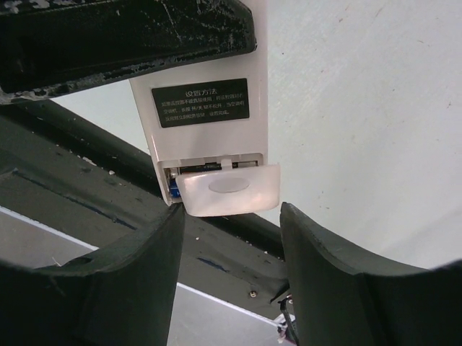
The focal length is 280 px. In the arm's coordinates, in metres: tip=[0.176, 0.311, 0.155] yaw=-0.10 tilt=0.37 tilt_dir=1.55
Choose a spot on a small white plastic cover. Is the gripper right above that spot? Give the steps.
Small white plastic cover: pixel (234, 191)
Spot straight below the gripper: (238, 119)
Error right in the image ≈ 0.002 m
Error up in the image ≈ 0.018 m (measured in the arm's xy plane; from this camera angle, the point appears below the landing spot)
Image right, in the arm's axes = (cos(yaw), sin(yaw)) = (cos(-0.10), sin(-0.10)) = (0.995, -0.100)
Image up, in the arm's axes = (-sin(yaw), cos(yaw)) = (0.100, 0.995)
Move = error right × image right + error up × image up = 0.002 × (0.995, -0.100) + 0.018 × (0.100, 0.995) = (0.004, 0.018) m
New position = tip + move = (0.176, 0.311) + (0.004, 0.018) = (0.180, 0.329) m
Length of the move = √(0.004² + 0.018²) = 0.018 m
Lined up (within 0.02 m)? 0.018 < 0.02, so yes
